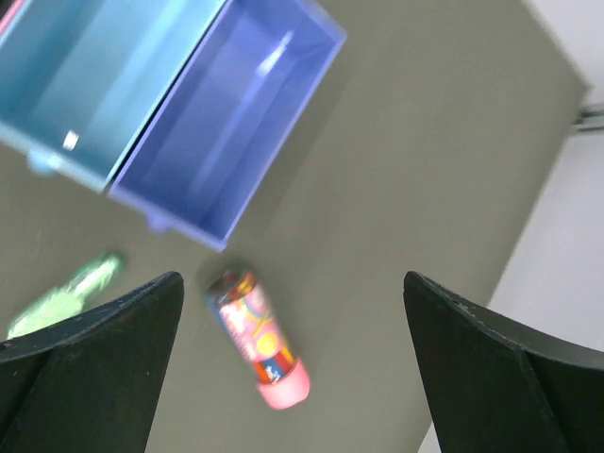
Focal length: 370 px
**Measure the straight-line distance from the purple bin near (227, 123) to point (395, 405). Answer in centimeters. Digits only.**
35.3

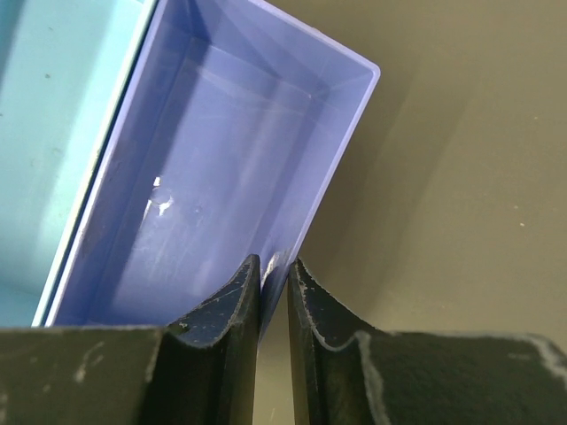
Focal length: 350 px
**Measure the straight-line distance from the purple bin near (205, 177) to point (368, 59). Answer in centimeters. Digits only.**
10.5

